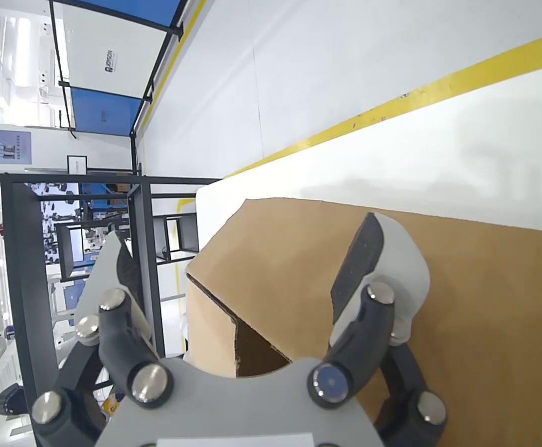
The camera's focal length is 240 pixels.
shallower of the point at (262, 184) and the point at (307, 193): The point at (307, 193)
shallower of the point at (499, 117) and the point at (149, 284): The point at (499, 117)
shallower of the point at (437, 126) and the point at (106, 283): The point at (106, 283)
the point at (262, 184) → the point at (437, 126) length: 10.5 inches
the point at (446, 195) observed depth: 8.1 inches
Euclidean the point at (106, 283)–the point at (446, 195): 9.5 inches
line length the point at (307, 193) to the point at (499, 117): 8.1 inches
